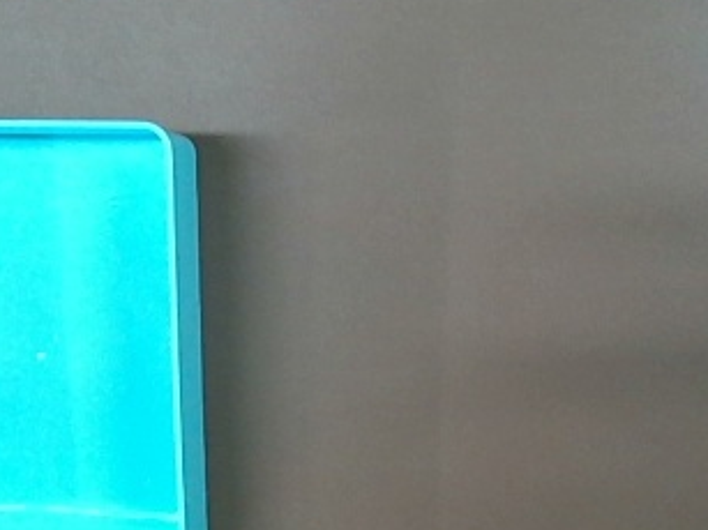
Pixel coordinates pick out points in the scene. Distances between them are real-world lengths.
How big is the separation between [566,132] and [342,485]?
28.0 centimetres

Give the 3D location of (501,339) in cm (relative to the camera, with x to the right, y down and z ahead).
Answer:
(9.8, 5.1, 59.4)

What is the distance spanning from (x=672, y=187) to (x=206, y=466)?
1.192 feet

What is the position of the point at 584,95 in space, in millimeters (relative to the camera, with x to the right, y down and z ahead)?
(144, -105, 566)

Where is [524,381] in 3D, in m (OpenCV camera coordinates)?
(0.115, 0.079, 0.598)

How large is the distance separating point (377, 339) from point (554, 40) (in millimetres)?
220

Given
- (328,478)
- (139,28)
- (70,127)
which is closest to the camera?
(70,127)

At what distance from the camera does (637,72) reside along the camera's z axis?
1.846 ft

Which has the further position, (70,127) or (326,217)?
(326,217)

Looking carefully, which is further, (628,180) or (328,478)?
(328,478)

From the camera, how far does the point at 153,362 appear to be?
2.002 ft

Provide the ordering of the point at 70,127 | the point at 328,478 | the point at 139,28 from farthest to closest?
the point at 328,478 → the point at 139,28 → the point at 70,127

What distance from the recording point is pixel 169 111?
0.579 metres

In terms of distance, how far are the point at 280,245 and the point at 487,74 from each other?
17.0cm

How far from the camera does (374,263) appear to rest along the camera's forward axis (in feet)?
1.933

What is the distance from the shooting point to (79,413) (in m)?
0.619

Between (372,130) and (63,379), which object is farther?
(63,379)

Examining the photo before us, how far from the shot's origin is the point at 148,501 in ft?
2.057

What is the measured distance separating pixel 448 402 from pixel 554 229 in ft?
0.443

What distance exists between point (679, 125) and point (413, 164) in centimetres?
16.8

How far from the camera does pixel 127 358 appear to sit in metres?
0.610

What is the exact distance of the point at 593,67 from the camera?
56.3 cm

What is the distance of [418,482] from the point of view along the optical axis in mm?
613
